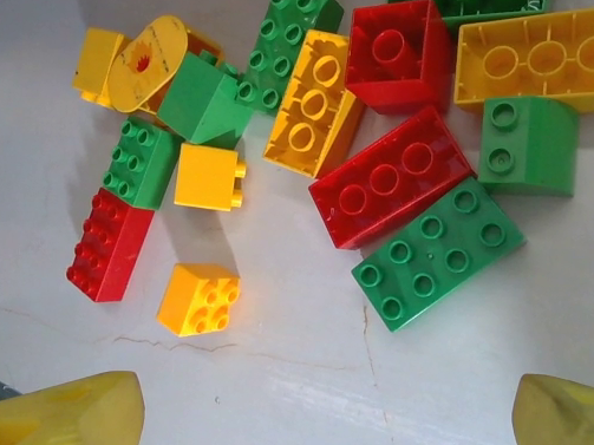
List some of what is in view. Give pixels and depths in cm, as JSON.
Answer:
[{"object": "small orange brick", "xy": [198, 300], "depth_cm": 22.9}, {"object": "long green brick", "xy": [436, 254], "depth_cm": 17.9}]

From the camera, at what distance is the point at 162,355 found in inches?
10.89

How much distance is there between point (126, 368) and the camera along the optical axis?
291 millimetres

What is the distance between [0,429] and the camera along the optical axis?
0.243 feet

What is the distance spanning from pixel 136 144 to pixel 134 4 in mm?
112

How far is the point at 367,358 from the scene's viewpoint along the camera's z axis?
210mm

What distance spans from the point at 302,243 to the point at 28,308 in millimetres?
239

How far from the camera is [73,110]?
0.343m

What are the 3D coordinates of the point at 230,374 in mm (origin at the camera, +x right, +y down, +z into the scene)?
(-35, 82, 249)

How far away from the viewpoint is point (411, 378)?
19.8 cm

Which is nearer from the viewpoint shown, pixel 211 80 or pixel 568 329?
pixel 568 329

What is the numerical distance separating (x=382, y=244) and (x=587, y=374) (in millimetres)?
95

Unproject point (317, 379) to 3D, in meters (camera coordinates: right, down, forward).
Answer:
(0.010, 0.076, 0.222)

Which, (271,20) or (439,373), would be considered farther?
(271,20)

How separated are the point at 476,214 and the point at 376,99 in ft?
0.203

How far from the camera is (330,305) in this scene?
0.222 meters

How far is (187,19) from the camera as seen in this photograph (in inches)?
11.48

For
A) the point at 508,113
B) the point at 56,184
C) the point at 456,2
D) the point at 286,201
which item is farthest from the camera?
the point at 56,184
